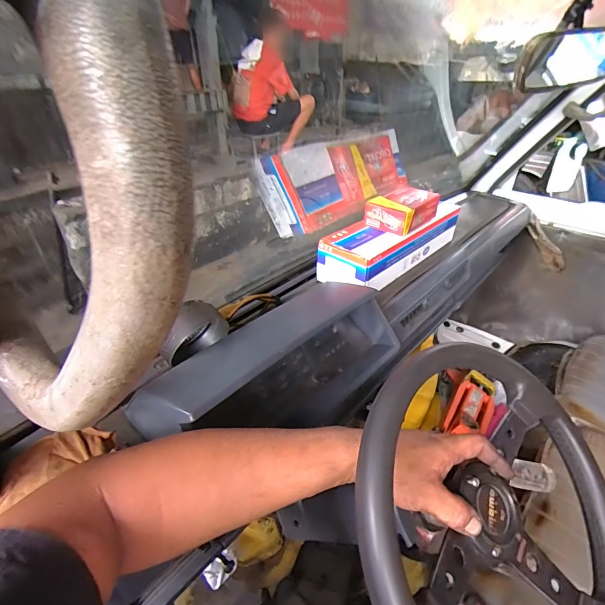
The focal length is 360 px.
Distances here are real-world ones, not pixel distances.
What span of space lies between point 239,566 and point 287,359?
69.9 cm

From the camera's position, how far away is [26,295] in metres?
0.17

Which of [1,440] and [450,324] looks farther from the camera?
[450,324]

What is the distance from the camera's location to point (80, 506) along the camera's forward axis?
0.26 metres

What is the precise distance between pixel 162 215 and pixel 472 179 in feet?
4.74

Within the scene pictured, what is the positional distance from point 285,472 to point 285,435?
0.04m

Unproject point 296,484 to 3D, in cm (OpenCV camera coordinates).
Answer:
(-0.6, 17.1, 33.4)

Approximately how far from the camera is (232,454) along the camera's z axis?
1.060 feet

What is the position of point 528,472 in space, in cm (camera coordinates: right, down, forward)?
(36.5, 27.5, 57.7)

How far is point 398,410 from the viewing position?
32.0 cm

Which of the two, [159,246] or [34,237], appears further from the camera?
[34,237]

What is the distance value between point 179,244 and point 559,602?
485mm

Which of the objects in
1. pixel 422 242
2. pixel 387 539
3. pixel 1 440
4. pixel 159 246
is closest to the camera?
pixel 159 246

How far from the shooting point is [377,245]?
690 mm

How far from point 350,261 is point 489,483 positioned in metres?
0.42

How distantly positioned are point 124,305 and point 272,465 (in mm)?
288

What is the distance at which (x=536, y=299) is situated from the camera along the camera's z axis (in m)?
1.29

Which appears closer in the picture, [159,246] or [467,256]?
[159,246]

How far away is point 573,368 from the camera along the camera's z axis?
1046 millimetres

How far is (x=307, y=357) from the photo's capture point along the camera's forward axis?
57.9 centimetres

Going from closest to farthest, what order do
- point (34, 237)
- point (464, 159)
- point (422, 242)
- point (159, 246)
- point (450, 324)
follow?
point (159, 246), point (34, 237), point (422, 242), point (464, 159), point (450, 324)

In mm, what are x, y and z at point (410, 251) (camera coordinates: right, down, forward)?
(234, -110, 769)

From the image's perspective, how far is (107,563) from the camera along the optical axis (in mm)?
257
